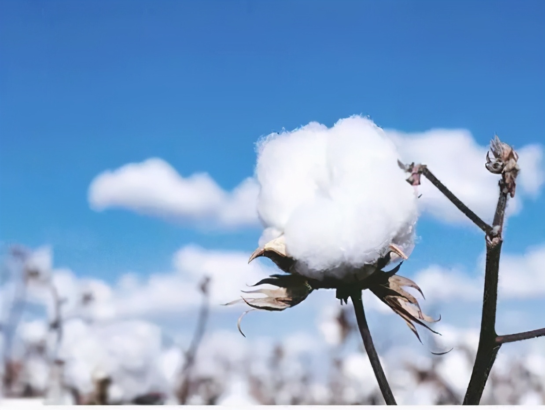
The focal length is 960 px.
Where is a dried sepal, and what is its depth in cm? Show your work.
Position in the image: (276, 296)
Edges: (223, 305), (307, 283)
Span in pixels = sqrt((307 - 223)**2 + (305 - 283)**2) = 87 px
Actual span ~ 4.0 cm
Distance = focal length * actual span / span in pixels = 960 * 4.0 / 87 = 44.1 cm
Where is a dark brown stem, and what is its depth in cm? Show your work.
Position in the image: (488, 306)
Edges: (475, 404), (503, 179)
Span in pixels = sqrt((503 - 475)**2 + (404 - 179)**2) = 227 px
Actual span ~ 9.7 cm
Distance = focal length * actual span / span in pixels = 960 * 9.7 / 227 = 41.0 cm
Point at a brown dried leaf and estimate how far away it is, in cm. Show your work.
Position in the image: (403, 302)
Edges: (383, 280), (437, 334)
Span in pixels = sqrt((437 - 383)**2 + (334 - 280)**2) = 76 px
Actual span ~ 3.6 cm
Distance = focal length * actual span / span in pixels = 960 * 3.6 / 76 = 45.5 cm
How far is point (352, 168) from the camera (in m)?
0.435
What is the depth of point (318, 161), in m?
0.452
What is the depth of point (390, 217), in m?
0.434
